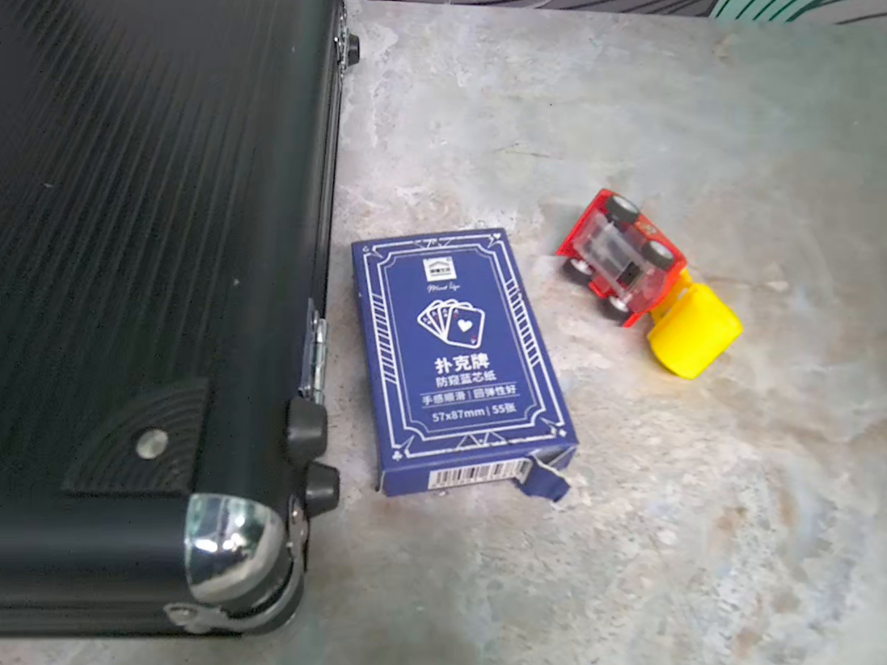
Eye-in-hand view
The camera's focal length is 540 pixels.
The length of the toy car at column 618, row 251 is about 6.8 cm.
